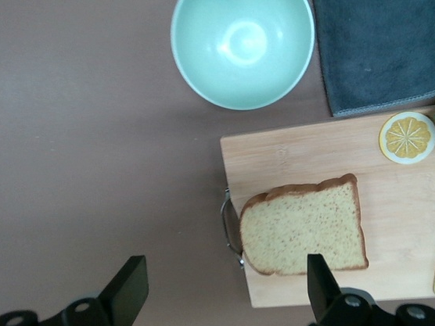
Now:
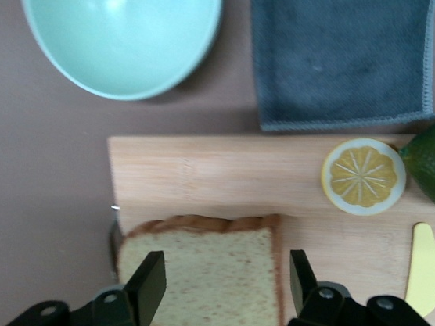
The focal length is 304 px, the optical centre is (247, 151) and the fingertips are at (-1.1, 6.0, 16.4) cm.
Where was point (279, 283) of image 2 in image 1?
[360, 220]
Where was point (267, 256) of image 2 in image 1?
[351, 202]
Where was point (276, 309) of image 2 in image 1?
[359, 238]
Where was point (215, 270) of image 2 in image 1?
[314, 219]
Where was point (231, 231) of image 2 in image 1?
[324, 189]
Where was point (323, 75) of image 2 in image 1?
[372, 73]
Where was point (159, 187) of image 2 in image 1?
[261, 168]
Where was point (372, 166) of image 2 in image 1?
[413, 130]
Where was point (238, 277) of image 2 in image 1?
[331, 220]
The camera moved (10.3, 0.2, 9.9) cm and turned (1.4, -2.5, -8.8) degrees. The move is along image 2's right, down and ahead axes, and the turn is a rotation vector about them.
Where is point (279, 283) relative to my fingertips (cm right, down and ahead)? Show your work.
Match in image 1: (360, 220)
Lens distortion: small
Without the rotation = (360, 220) rotated by (-1.4, 2.5, 8.8) degrees = (363, 247)
Shift in x = 363 - 279 = 84 px
Pixels from centre = 363 - 247 = 116 px
Depth = (focal length · move right - pixels from centre · move ahead) / shift = (304 · 10.3 - 116 · 9.9) / 84 = (3131.2 - 1148.4) / 84 = 1982.8 / 84 = 23.6 cm
Right of the camera = (x - centre x) · depth / focal length = (279 - 247) · 23.6 / 304 = 2.5 cm
Down from the camera = (y - centre y) · depth / focal length = (283 - 151) · 23.6 / 304 = 10.2 cm
Offset = (right, down, depth) - fingertips = (2.5, 10.2, 23.6) - (-1.1, 6.0, 16.4) = (3.6, 4.2, 7.2) cm
Between the fingers? no
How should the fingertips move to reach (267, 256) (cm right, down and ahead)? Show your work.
Match in image 1: (351, 202)
Lens distortion: small
Without the rotation = (351, 202) rotated by (-1.4, 2.5, 8.8) degrees = (357, 227)
Shift in x = 357 - 267 = 90 px
Pixels from centre = 357 - 247 = 110 px
Depth = (focal length · move right - pixels from centre · move ahead) / shift = (304 · 10.3 - 110 · 9.9) / 90 = (3131.2 - 1089) / 90 = 2042.2 / 90 = 22.7 cm
Right of the camera = (x - centre x) · depth / focal length = (267 - 247) · 22.7 / 304 = 1.5 cm
Down from the camera = (y - centre y) · depth / focal length = (256 - 151) · 22.7 / 304 = 7.8 cm
Offset = (right, down, depth) - fingertips = (1.5, 7.8, 22.7) - (-1.1, 6.0, 16.4) = (2.6, 1.8, 6.3) cm
Between the fingers? no
